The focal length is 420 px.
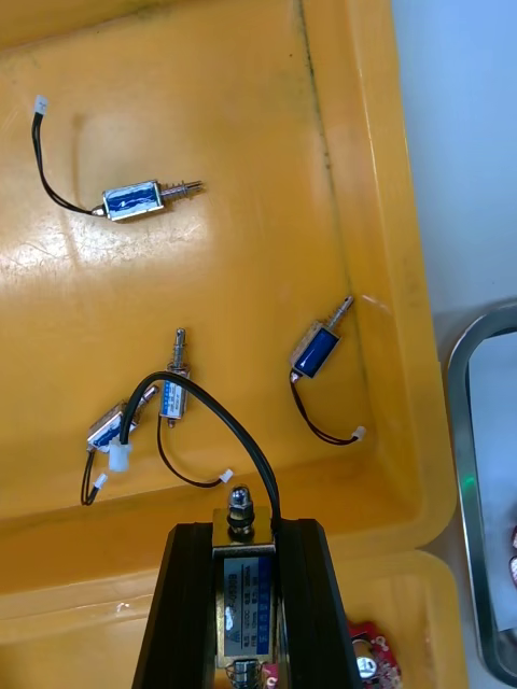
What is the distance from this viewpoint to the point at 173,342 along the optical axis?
10.02 inches

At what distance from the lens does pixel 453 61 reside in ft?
0.723

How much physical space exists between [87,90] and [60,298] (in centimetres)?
11.5

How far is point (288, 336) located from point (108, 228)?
0.121 metres

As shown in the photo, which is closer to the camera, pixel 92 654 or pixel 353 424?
pixel 353 424

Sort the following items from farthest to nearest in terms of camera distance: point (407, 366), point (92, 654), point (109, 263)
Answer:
1. point (92, 654)
2. point (109, 263)
3. point (407, 366)

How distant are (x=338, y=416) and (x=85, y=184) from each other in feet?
0.661

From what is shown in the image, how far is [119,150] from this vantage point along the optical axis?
0.760 feet

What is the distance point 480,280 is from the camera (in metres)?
0.244

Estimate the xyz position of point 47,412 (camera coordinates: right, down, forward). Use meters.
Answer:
(-0.126, 0.050, 0.266)

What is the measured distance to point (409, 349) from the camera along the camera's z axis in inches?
7.30

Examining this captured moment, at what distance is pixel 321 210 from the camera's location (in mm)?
236

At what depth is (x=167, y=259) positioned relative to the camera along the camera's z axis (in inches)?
9.61

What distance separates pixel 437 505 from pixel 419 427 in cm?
4.2

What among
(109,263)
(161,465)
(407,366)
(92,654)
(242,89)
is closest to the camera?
(407,366)

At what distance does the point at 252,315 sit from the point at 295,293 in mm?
28

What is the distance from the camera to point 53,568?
0.758 ft

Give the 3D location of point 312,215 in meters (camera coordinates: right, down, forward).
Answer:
(0.036, -0.066, 0.237)

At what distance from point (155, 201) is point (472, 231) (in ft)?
0.582

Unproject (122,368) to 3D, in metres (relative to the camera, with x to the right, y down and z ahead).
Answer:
(-0.077, 0.021, 0.259)

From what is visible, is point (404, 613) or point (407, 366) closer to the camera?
point (407, 366)

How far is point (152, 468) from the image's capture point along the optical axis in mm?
273
